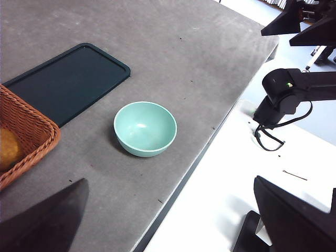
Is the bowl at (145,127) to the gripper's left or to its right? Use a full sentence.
To grasp the bowl at (145,127), the jaws have to slide left.
